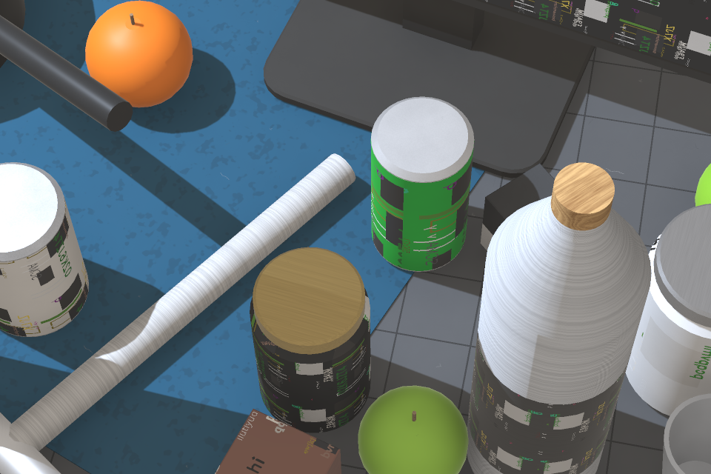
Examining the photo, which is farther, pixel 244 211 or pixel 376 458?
pixel 244 211

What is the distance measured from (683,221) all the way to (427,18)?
0.302 m

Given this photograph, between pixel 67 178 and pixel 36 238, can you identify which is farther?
pixel 67 178

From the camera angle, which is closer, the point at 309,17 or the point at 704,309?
the point at 704,309

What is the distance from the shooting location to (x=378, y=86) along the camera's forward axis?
4.015 ft

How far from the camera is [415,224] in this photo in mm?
1097

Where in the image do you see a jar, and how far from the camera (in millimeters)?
(312, 339), 987 millimeters

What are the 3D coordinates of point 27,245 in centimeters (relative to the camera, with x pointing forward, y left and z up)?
(104.1, 20.4, -0.5)

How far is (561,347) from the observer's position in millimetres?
875

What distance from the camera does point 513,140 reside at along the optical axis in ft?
3.931

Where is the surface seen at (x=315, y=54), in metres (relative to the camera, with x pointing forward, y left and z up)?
(1.239, 0.030, 0.135)

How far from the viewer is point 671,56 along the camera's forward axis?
1137 mm

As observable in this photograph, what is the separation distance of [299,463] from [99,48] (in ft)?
1.164

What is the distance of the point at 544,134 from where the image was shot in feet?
3.939

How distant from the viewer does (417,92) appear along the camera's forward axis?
48.05 inches

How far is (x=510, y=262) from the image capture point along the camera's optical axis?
2.850 feet

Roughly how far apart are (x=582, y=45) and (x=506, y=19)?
0.060 m

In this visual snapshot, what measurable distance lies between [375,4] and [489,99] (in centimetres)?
12.1
